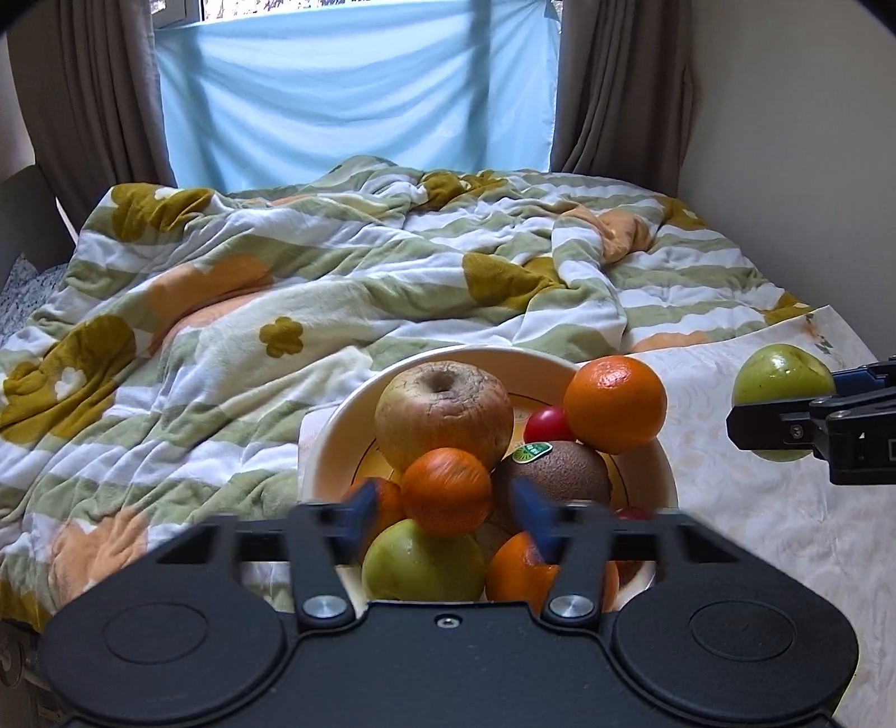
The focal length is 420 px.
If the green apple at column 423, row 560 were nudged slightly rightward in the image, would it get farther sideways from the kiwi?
no
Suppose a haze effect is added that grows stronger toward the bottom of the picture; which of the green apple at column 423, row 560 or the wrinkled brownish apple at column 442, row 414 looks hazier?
the green apple
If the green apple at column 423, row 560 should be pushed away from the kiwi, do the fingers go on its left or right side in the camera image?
right
